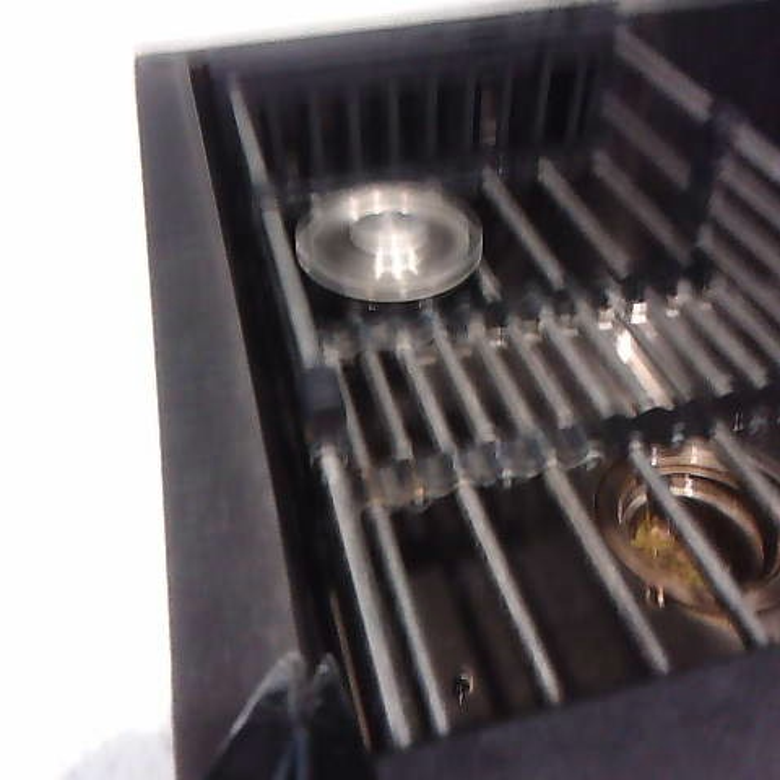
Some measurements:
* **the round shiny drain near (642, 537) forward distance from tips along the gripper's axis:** 25 centimetres
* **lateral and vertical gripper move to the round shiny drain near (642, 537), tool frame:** right by 15 centimetres / down by 19 centimetres
